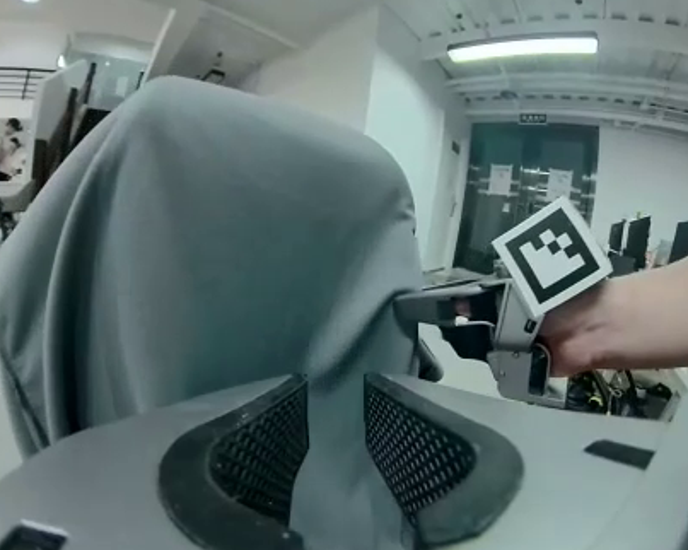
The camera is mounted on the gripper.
[request] Estimate the distance from the camera to the spot at pixel (192, 180). No need to be exact.
[reply] Roughly 15 cm from the viewpoint.
[request] is the spot at pixel (132, 140) further away than 5.9 cm from cam
[reply] yes
[request] How far are the spot at pixel (145, 176) and the spot at pixel (132, 183) from each other? No need to be exact.
[reply] It's about 1 cm.
[request] How far is the spot at pixel (513, 311) to the spot at pixel (506, 216)? No need to be exact.
[reply] Just about 407 cm.
[request] Okay, the spot at pixel (485, 310) versus the spot at pixel (132, 183): which one's closer to the camera?
[reply] The spot at pixel (132, 183), by the look of it.
